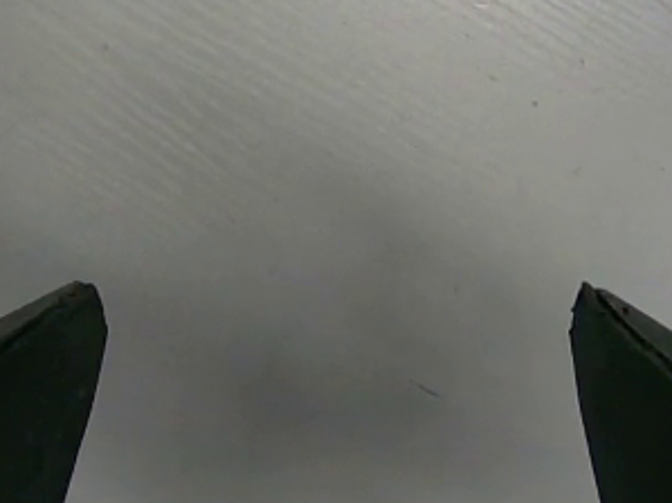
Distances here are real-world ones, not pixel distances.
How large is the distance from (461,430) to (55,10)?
0.174 meters

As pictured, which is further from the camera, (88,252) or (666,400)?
(88,252)

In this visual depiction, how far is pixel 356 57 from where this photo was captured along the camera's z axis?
248 millimetres

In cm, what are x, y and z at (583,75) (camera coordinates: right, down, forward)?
(7.1, -5.0, 24.7)

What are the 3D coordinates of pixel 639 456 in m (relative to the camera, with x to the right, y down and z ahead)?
(0.039, 0.027, 0.114)

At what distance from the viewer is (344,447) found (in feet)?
0.918

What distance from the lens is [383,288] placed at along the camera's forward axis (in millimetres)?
266

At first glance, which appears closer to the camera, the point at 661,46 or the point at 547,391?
the point at 661,46

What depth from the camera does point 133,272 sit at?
0.268 metres

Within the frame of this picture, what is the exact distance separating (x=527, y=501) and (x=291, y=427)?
0.079 m

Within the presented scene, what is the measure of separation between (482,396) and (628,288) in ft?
0.182

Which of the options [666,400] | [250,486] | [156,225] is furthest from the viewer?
[250,486]

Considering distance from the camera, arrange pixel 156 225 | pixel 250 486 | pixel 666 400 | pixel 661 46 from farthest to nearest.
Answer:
pixel 250 486
pixel 156 225
pixel 661 46
pixel 666 400

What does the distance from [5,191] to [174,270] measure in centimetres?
5.4

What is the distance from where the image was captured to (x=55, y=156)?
0.259m

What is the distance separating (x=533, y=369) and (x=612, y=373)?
0.146 m

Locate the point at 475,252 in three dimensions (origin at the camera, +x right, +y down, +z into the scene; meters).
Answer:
(0.042, 0.000, 0.261)

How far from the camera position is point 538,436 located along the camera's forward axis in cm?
27.6

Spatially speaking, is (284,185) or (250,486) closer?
(284,185)

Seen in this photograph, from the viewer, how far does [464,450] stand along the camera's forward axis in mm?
278

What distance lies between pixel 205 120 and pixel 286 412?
9.3cm

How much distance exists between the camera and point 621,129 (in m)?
0.250

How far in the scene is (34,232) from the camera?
0.872ft
